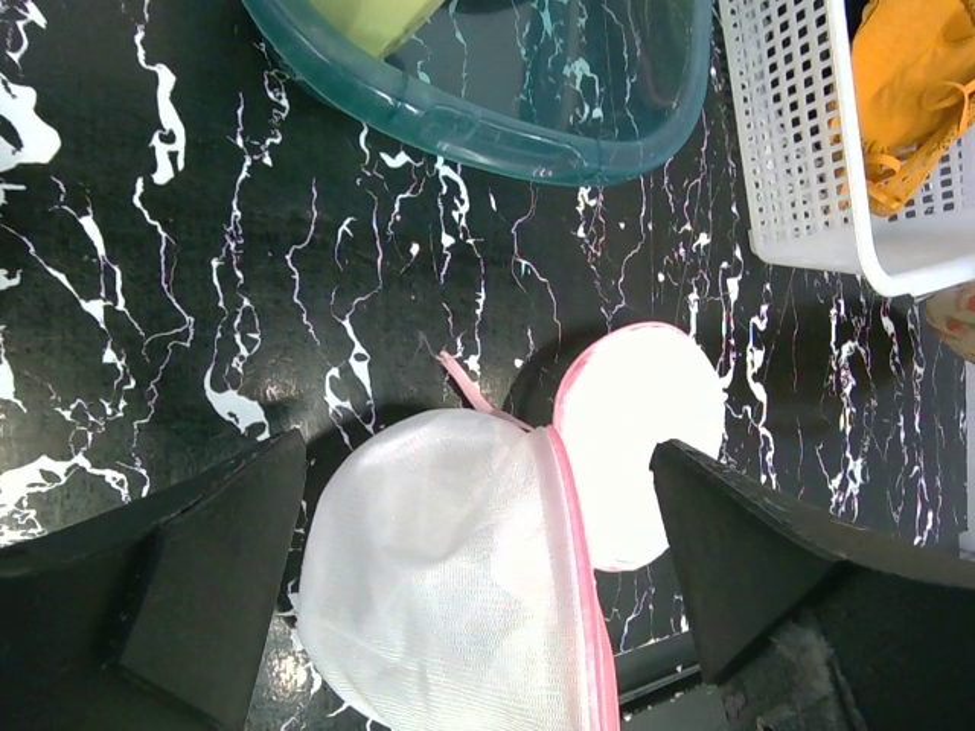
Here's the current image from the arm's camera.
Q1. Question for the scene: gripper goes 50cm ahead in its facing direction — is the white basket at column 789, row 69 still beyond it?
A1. no

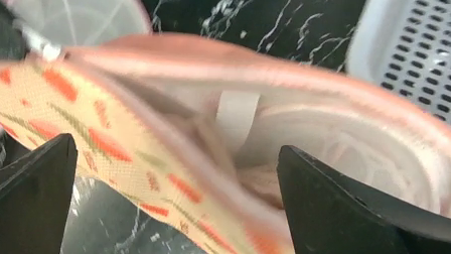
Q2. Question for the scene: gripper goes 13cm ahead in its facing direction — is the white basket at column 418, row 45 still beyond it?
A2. yes

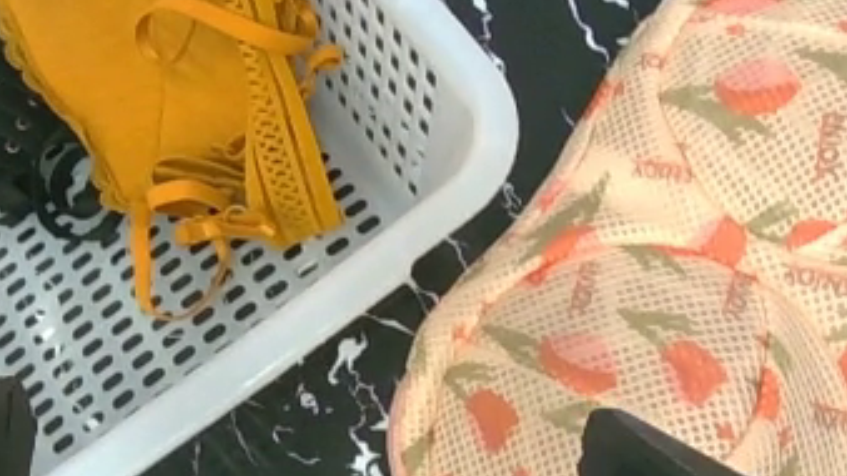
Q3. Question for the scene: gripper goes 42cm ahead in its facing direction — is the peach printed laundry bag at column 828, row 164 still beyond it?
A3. no

